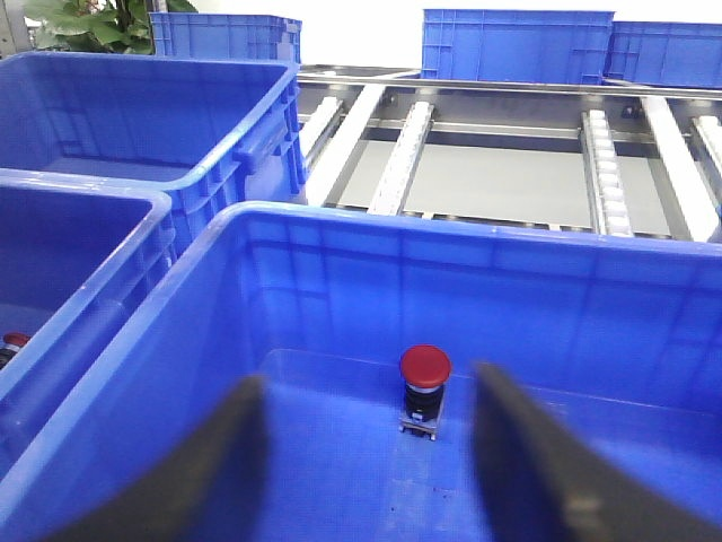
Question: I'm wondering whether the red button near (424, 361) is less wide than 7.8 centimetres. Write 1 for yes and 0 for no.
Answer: 1

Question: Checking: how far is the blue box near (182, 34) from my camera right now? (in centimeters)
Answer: 165 centimetres

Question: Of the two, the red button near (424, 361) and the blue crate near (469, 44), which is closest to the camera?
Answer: The red button

